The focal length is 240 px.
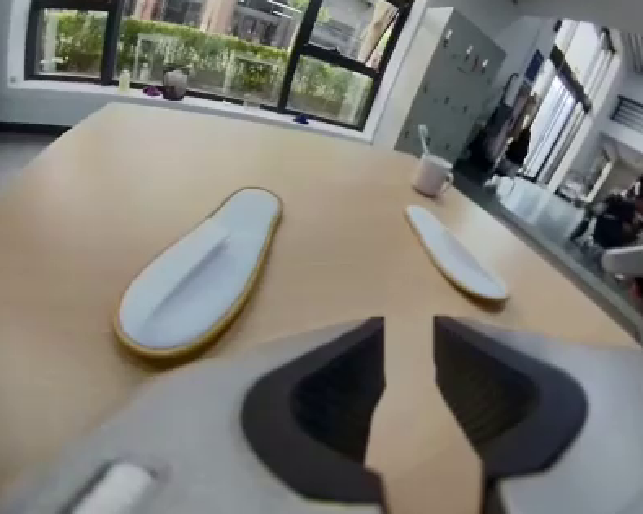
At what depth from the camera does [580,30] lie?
4.530ft

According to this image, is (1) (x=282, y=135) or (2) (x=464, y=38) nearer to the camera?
(1) (x=282, y=135)

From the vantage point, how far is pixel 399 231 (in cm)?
40.4

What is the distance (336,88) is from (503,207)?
2367 millimetres

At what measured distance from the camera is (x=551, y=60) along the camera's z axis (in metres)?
1.89

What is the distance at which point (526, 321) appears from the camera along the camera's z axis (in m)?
0.28

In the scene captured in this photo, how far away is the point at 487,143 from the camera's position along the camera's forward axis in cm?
227.7

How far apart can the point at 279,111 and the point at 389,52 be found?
4.140 ft

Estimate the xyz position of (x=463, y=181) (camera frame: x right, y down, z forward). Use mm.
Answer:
(1762, -915, 2614)

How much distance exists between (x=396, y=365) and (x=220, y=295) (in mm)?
170

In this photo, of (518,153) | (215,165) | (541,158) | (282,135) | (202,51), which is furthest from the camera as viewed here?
(541,158)

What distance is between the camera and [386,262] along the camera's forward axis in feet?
1.10

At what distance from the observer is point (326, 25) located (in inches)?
64.01

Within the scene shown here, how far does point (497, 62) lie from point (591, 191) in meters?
5.14

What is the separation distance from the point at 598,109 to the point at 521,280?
21.668 feet

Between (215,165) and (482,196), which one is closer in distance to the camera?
(215,165)

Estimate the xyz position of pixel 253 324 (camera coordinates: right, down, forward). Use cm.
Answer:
(-6.2, 6.1, 23.2)

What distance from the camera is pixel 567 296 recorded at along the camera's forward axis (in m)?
0.34

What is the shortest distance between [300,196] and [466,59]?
221.5 cm

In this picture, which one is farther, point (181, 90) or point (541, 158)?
point (541, 158)

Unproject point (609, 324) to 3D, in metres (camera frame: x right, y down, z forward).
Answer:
(0.546, 0.186, 0.284)

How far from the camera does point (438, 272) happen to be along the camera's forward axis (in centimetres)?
33.9

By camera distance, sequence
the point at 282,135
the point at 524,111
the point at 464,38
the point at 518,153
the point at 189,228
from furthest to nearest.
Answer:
the point at 518,153 > the point at 524,111 > the point at 464,38 > the point at 282,135 > the point at 189,228
